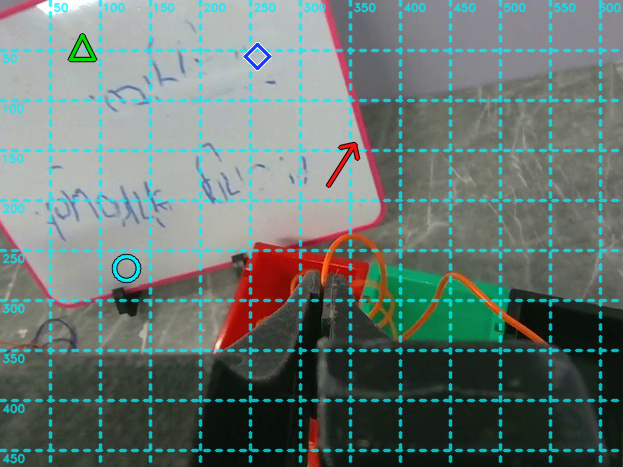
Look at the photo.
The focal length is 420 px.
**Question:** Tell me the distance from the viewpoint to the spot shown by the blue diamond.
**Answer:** 0.391 m

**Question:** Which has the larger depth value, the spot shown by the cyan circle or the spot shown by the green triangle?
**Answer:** the spot shown by the cyan circle

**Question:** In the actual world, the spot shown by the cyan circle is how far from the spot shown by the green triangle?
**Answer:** 0.233 m

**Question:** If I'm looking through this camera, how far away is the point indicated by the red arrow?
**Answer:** 0.414 m

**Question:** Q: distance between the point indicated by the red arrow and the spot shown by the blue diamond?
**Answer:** 0.121 m

